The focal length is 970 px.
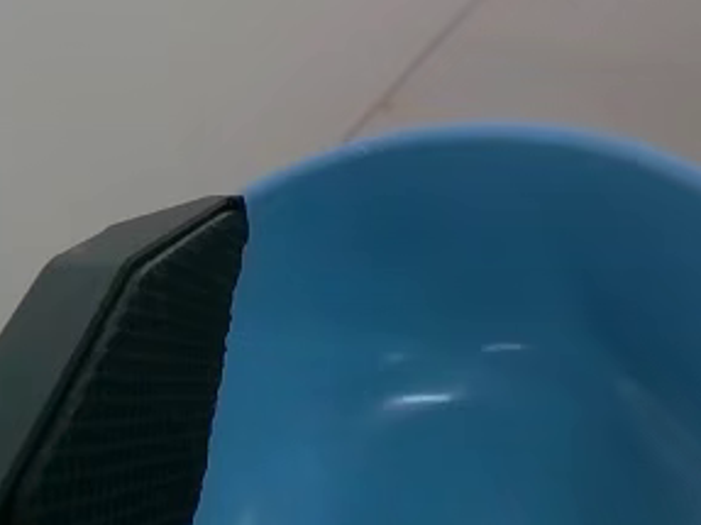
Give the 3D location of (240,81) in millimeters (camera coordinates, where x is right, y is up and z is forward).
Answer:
(-29, 48, 259)

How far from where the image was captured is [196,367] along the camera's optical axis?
91mm

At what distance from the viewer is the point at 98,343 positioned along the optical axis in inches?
2.86

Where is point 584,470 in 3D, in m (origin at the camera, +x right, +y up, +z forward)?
(0.038, -0.033, 0.157)

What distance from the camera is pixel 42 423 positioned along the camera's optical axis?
6.6 centimetres

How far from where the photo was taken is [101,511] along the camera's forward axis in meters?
0.07

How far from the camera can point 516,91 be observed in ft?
0.73

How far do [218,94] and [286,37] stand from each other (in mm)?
23

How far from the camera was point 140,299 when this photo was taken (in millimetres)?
78

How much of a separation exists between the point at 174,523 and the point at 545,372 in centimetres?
8.9

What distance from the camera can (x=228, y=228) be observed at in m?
0.10

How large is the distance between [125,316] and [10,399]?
0.01m

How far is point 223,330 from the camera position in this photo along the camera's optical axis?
0.326 feet

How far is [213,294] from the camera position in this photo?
96 millimetres

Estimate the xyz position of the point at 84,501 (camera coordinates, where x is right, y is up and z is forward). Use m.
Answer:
(-0.017, -0.016, 0.069)
